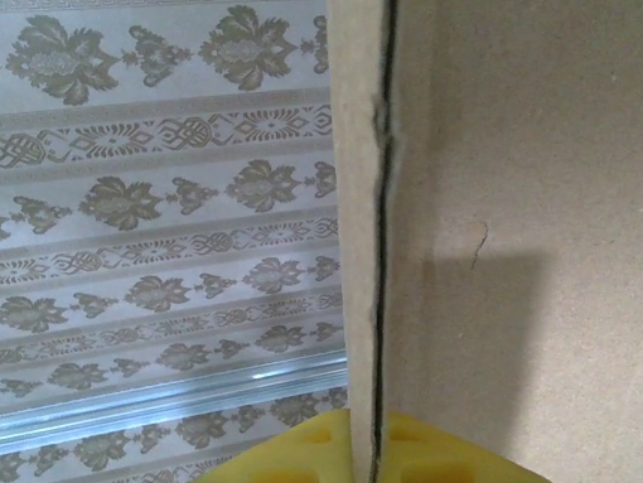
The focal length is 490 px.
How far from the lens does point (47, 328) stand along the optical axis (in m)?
0.58

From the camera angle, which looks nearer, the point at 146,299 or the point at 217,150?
the point at 217,150

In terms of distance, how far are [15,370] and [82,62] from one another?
438 millimetres

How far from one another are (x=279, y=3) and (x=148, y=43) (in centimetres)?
10.2

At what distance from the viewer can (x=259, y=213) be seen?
52.1 centimetres

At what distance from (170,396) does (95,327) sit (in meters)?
0.18

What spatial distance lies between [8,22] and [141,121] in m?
0.11

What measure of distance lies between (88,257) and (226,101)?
0.757ft

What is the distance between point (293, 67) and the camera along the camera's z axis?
40.8 cm

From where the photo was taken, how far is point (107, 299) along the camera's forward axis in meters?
0.57

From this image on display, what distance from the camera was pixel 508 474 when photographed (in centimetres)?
6.5

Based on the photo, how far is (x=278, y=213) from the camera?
1.727ft

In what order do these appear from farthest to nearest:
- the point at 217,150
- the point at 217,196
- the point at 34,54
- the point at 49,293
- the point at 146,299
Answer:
the point at 146,299
the point at 49,293
the point at 217,196
the point at 217,150
the point at 34,54

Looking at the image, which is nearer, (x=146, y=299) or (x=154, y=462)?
(x=146, y=299)

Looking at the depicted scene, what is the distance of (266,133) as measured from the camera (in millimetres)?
450

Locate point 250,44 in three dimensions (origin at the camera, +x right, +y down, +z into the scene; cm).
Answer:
(-5.5, -15.2, 38.8)

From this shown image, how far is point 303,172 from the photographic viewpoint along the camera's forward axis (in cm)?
49.0

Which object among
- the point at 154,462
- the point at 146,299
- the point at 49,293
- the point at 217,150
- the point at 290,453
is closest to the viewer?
the point at 290,453

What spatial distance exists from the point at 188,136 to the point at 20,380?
43.3 centimetres

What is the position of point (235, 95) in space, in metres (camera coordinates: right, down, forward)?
(-0.071, -0.122, 0.417)

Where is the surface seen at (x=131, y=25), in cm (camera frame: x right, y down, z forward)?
(-13.5, -15.4, 36.3)

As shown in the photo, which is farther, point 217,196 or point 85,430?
point 85,430

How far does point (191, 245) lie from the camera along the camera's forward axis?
1.757 feet
